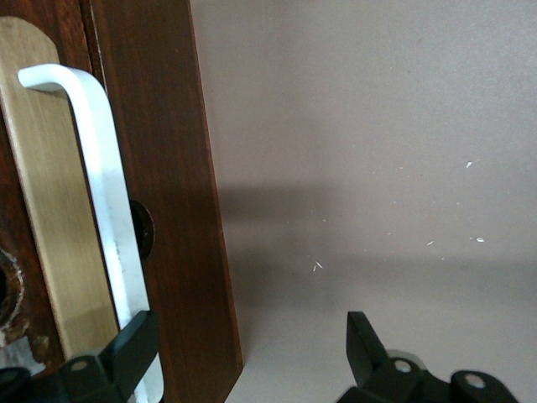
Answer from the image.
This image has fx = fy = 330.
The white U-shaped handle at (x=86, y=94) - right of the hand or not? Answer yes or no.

No.

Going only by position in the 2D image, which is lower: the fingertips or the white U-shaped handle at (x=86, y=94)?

The fingertips.

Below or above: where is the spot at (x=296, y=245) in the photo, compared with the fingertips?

Above.

